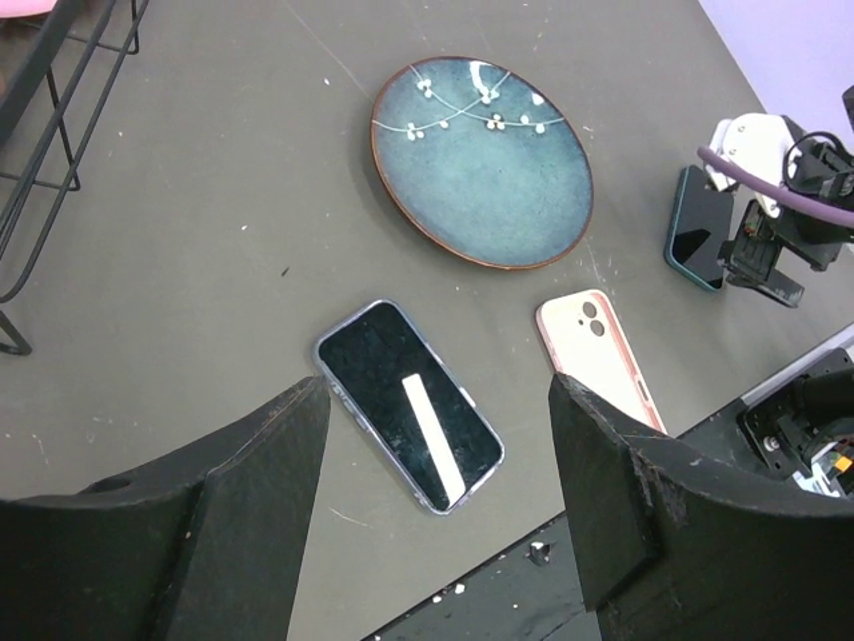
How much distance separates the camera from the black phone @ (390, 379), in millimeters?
368
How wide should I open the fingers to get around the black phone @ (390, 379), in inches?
2.9
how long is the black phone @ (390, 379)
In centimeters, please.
14.8
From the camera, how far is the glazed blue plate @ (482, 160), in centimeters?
46.4
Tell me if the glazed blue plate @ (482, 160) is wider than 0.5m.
no
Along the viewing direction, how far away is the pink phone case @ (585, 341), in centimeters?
45.2
